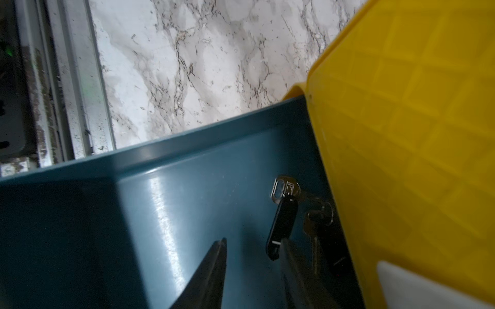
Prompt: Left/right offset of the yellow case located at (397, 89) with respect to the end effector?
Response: right by 47 millimetres

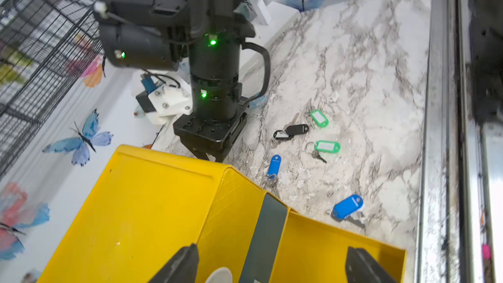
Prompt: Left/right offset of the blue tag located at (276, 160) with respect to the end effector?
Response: right by 14 millimetres

